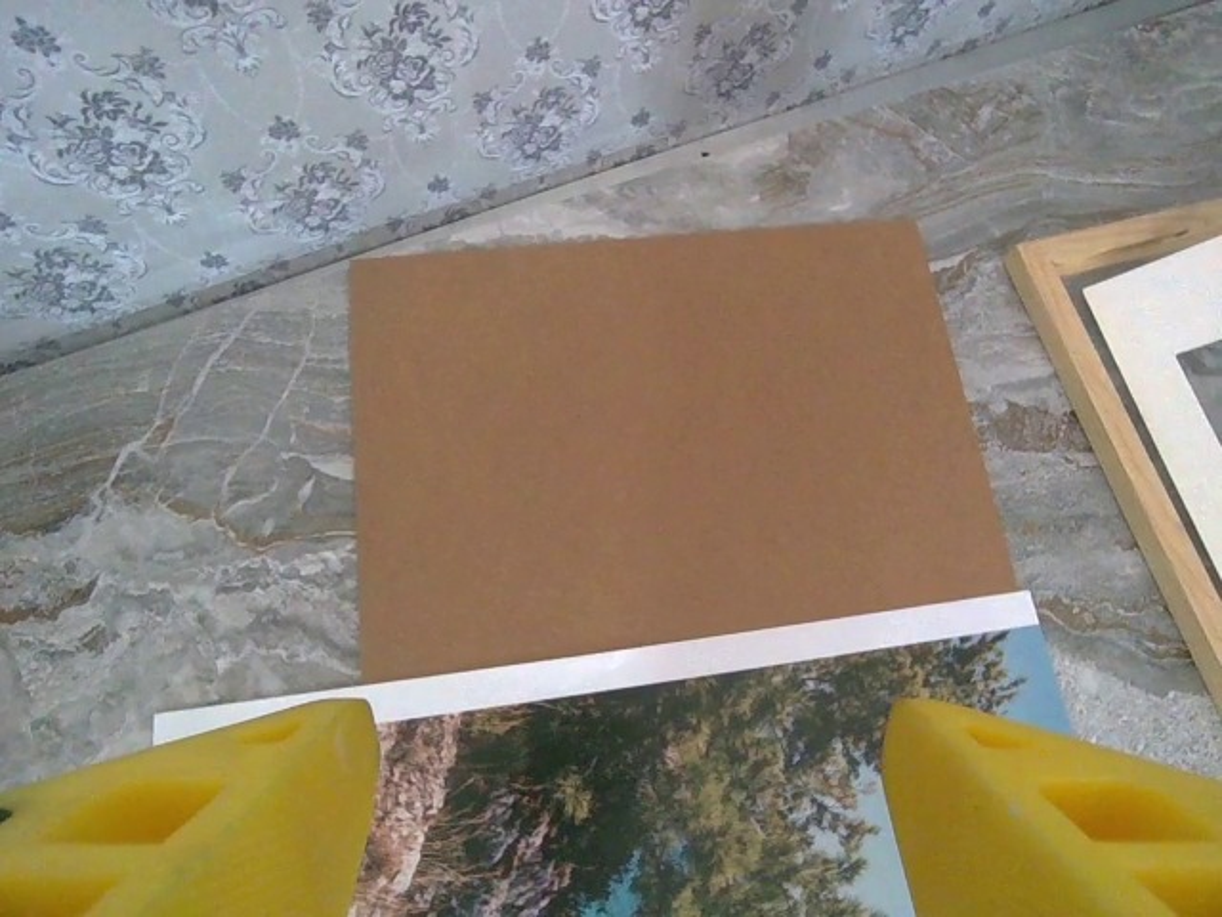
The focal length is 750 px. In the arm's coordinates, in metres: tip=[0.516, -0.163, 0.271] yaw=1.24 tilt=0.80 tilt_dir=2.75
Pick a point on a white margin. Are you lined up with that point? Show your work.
White margin: at (461, 692)
Going straight down, the gripper lands at: (596, 736)
Error right in the image ~ -0.059 m
Error up in the image ~ 0.017 m
Image right, in the arm's axes = (cos(yaw), sin(yaw)) = (cos(1.24), sin(1.24)) = (0.325, 0.946)
Image up, in the arm's axes = (-sin(yaw), cos(yaw)) = (-0.946, 0.325)
Move = error right * image right + error up * image up = -0.059 * (0.325, 0.946) + 0.017 * (-0.946, 0.325) = (-0.035, -0.050) m
New position = tip + move = (0.516, -0.163) + (-0.035, -0.050) = (0.481, -0.213) m
Length of the move = sqrt((-0.035)**2 + (-0.050)**2) = 0.061 m
Lined up (within 0.02 m)? 0.061 >= 0.02, so no
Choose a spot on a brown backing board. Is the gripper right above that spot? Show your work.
Brown backing board: at (680, 438)
Going straight down, the gripper lands at: (596, 736)
Error right in the image ~ 0.039 m
Error up in the image ~ 0.136 m
Image right, in the arm's axes = (cos(yaw), sin(yaw)) = (cos(1.24), sin(1.24)) = (0.325, 0.946)
Image up, in the arm's axes = (-sin(yaw), cos(yaw)) = (-0.946, 0.325)
Move = error right * image right + error up * image up = 0.039 * (0.325, 0.946) + 0.136 * (-0.946, 0.325) = (-0.116, 0.081) m
New position = tip + move = (0.516, -0.163) + (-0.116, 0.081) = (0.400, -0.082) m
Length of the move = sqrt((-0.116)**2 + 0.081**2) = 0.141 m
Lined up (within 0.02 m)? 0.141 >= 0.02, so no
